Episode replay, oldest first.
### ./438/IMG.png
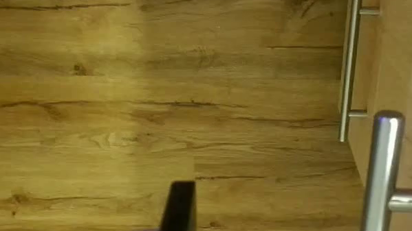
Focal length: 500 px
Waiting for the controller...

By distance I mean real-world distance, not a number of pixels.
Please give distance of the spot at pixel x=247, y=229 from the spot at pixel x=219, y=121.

roughly 0.26m

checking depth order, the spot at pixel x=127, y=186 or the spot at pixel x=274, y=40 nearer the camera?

The spot at pixel x=274, y=40 is closest.

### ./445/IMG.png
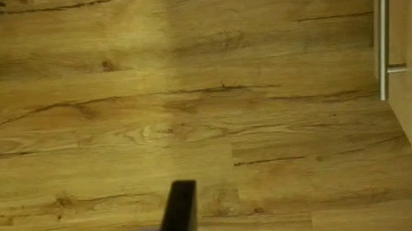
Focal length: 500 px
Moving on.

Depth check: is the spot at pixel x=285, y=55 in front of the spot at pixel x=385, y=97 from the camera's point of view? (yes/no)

No.

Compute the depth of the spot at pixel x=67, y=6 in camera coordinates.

0.96m.

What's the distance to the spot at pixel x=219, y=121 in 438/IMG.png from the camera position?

1.00m, roughly.

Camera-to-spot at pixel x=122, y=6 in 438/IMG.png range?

About 0.94m.

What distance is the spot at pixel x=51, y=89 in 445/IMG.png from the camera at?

Maybe 1.03m.

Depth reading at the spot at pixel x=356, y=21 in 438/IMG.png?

Approximately 0.59m.

